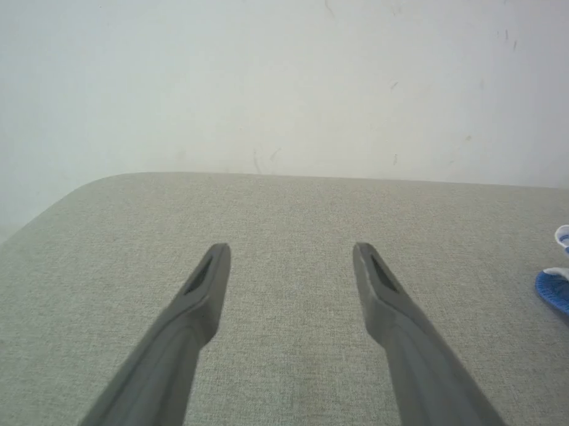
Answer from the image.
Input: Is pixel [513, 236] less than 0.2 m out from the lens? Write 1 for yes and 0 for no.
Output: 0
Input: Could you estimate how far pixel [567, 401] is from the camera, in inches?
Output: approximately 6.5 in
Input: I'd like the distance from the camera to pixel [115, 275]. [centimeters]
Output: approximately 28.0 cm
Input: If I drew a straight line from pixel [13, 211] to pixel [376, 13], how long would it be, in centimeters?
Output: approximately 85.2 cm
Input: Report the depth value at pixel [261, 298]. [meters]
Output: approximately 0.242 m
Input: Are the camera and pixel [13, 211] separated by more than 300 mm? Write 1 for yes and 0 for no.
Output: 1
